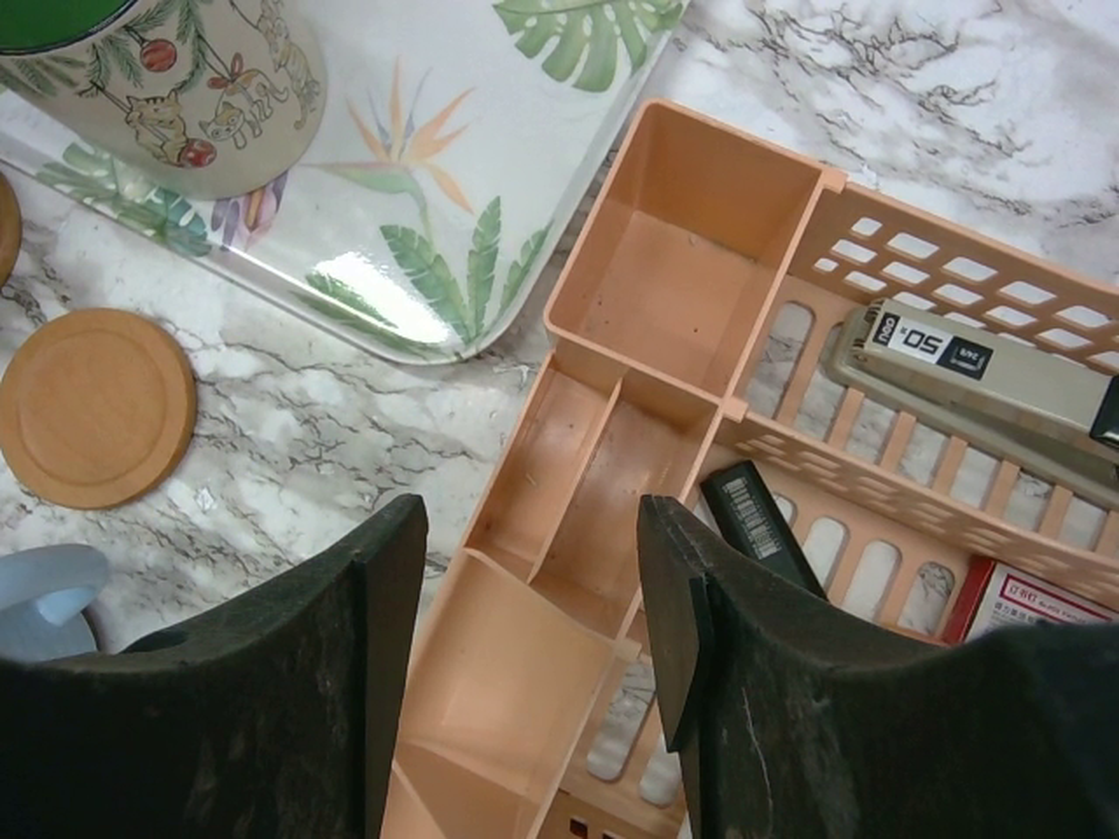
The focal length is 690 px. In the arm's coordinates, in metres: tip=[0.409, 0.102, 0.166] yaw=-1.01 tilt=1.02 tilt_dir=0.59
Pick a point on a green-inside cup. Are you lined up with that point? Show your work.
Green-inside cup: pixel (44, 30)
Spot straight below the gripper: (550, 510)
Offset right in the image ≈ -0.146 m
Offset up in the image ≈ 0.141 m
Image right, in the arm's axes = (cos(yaw), sin(yaw)) = (cos(-1.01), sin(-1.01)) = (0.532, -0.847)
Image up, in the arm's axes = (-sin(yaw), cos(yaw)) = (0.847, 0.532)
Move = offset right × image right + offset up × image up = -0.146 × (0.532, -0.847) + 0.141 × (0.847, 0.532) = (0.042, 0.199) m
Goal = tip + move = (0.409, 0.102) + (0.042, 0.199) = (0.451, 0.301) m
Distance to move = √(0.042² + 0.199²) = 0.203 m
Lined up (within 0.02 m)? 0.203 ≥ 0.02, so no
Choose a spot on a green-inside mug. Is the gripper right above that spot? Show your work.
Green-inside mug: pixel (203, 91)
Spot straight below the gripper: (550, 510)
Offset right in the image ≈ -0.123 m
Offset up in the image ≈ 0.150 m
Image right, in the arm's axes = (cos(yaw), sin(yaw)) = (cos(-1.01), sin(-1.01)) = (0.532, -0.847)
Image up, in the arm's axes = (-sin(yaw), cos(yaw)) = (0.847, 0.532)
Move = offset right × image right + offset up × image up = -0.123 × (0.532, -0.847) + 0.150 × (0.847, 0.532) = (0.062, 0.184) m
Goal = tip + move = (0.409, 0.102) + (0.062, 0.184) = (0.471, 0.286) m
Distance to move = √(0.062² + 0.184²) = 0.194 m
Lined up (within 0.02 m)? 0.194 ≥ 0.02, so no
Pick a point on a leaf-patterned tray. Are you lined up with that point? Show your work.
Leaf-patterned tray: pixel (472, 121)
Spot straight below the gripper: (550, 510)
Offset right in the image ≈ -0.037 m
Offset up in the image ≈ 0.174 m
Image right, in the arm's axes = (cos(yaw), sin(yaw)) = (cos(-1.01), sin(-1.01)) = (0.532, -0.847)
Image up, in the arm's axes = (-sin(yaw), cos(yaw)) = (0.847, 0.532)
Move = offset right × image right + offset up × image up = -0.037 × (0.532, -0.847) + 0.174 × (0.847, 0.532) = (0.128, 0.124) m
Goal = tip + move = (0.409, 0.102) + (0.128, 0.124) = (0.537, 0.226) m
Distance to move = √(0.128² + 0.124²) = 0.178 m
Lined up (within 0.02 m)? 0.178 ≥ 0.02, so no
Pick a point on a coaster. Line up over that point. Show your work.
Coaster: pixel (98, 385)
Spot straight below the gripper: (550, 510)
Offset right in the image ≈ -0.204 m
Offset up in the image ≈ 0.057 m
Image right, in the arm's axes = (cos(yaw), sin(yaw)) = (cos(-1.01), sin(-1.01)) = (0.532, -0.847)
Image up, in the arm's axes = (-sin(yaw), cos(yaw)) = (0.847, 0.532)
Move = offset right × image right + offset up × image up = -0.204 × (0.532, -0.847) + 0.057 × (0.847, 0.532) = (-0.060, 0.203) m
Goal = tip + move = (0.409, 0.102) + (-0.060, 0.203) = (0.349, 0.305) m
Distance to move = √((-0.060)² + 0.203²) = 0.212 m
Lined up before moving (within 0.02 m)? 0.212 ≥ 0.02, so no
